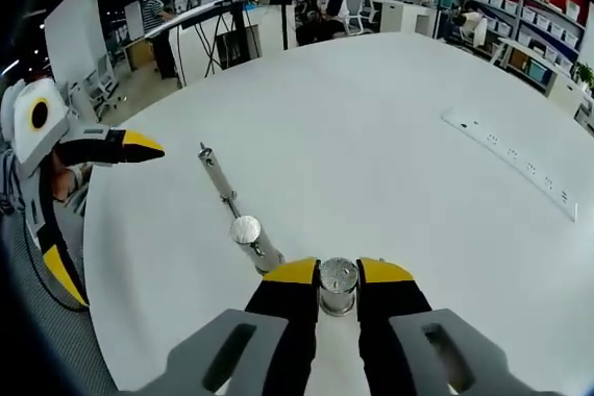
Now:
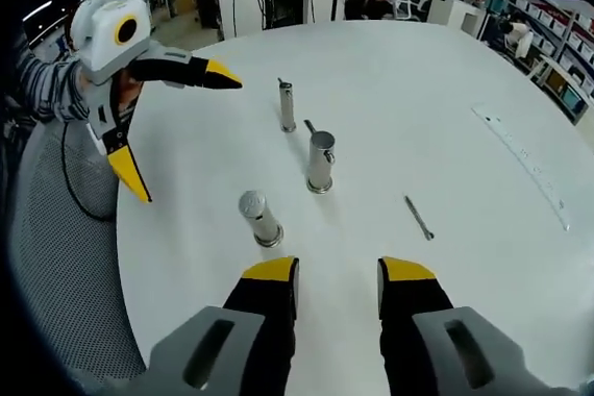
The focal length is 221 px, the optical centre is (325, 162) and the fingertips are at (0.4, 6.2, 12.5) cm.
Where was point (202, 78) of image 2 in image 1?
[123, 153]
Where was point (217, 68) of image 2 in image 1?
[135, 138]
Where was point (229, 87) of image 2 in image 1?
[153, 156]
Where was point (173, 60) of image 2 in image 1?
[91, 138]
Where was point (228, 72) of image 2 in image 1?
[147, 141]
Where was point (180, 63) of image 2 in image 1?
[98, 139]
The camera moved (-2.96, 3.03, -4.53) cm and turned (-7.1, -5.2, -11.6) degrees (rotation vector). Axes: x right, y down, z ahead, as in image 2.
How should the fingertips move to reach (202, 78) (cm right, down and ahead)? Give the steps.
In image 1: (123, 153)
Lens distortion: too large to triangulate
Depth by eye ≈ 19.9 cm
Right of the camera ≈ -13.3 cm
Down from the camera ≈ -9.0 cm
Offset = (right, down, depth) − fingertips = (-13.3, -9.0, 19.9) − (0.4, 6.2, 12.5) = (-13.7, -15.2, 7.4) cm
Between the fingers? no
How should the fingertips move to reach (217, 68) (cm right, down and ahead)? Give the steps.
In image 1: (135, 138)
Lens distortion: too large to triangulate
Depth by eye ≈ 20.7 cm
Right of the camera ≈ -12.0 cm
Down from the camera ≈ -10.4 cm
Offset = (right, down, depth) − fingertips = (-12.0, -10.4, 20.7) − (0.4, 6.2, 12.5) = (-12.4, -16.6, 8.2) cm
Between the fingers? no
